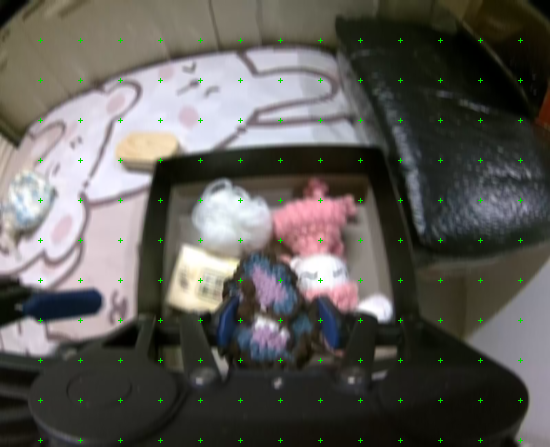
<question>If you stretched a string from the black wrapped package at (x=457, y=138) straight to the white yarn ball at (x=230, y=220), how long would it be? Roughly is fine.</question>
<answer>About 9 inches.</answer>
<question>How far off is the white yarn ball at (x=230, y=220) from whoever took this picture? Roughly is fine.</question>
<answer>About 8 inches.</answer>
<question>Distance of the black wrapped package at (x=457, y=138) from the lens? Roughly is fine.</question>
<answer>About 7 inches.</answer>
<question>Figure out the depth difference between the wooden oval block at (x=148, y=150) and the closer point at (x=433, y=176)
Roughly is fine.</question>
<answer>About 3 inches.</answer>
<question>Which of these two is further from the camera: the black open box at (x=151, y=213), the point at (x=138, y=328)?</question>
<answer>The black open box at (x=151, y=213).</answer>
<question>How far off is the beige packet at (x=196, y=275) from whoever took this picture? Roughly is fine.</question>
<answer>About 8 inches.</answer>
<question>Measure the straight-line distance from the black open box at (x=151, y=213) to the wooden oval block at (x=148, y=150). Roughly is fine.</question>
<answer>About 5 inches.</answer>
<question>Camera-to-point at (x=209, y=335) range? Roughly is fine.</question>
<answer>About 4 inches.</answer>
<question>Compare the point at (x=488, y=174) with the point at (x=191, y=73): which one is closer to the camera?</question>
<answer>The point at (x=488, y=174).</answer>
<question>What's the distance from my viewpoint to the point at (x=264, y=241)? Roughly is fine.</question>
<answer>About 8 inches.</answer>
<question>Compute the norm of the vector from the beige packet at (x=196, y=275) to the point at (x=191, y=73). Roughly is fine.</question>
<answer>About 13 inches.</answer>
